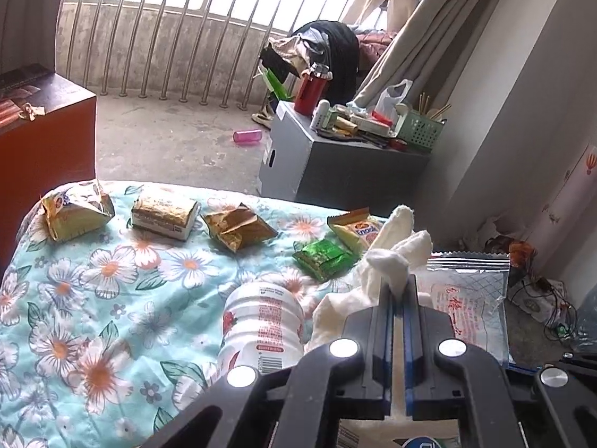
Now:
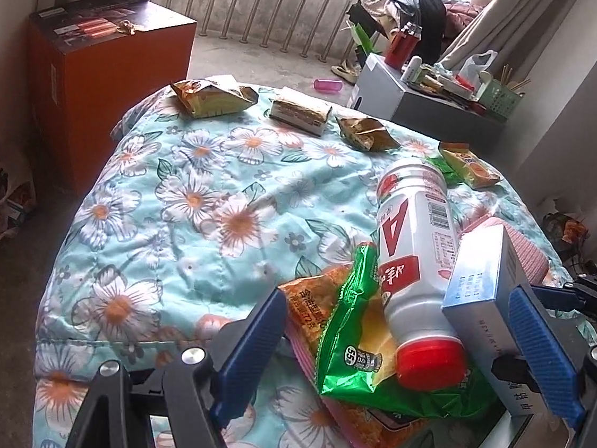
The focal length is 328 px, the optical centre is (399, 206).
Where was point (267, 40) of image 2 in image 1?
[186, 93]
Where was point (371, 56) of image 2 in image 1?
[281, 104]
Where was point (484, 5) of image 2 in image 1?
[398, 31]
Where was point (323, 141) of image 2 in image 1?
[185, 250]
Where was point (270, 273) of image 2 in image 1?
[130, 431]
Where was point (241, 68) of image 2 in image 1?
[161, 129]
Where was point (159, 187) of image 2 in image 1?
[31, 336]
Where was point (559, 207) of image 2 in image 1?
[501, 228]
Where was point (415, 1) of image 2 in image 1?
[324, 38]
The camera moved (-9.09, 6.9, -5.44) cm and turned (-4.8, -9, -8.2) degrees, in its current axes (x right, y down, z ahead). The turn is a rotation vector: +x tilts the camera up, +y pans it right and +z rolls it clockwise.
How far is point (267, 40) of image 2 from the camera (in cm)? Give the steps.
Same point in image 1: (186, 93)
Lens distortion: too large to triangulate
Depth ≈ 185.2 cm
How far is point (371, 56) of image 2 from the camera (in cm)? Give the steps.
Same point in image 1: (281, 104)
Lens distortion: too large to triangulate
Depth ≈ 120.6 cm
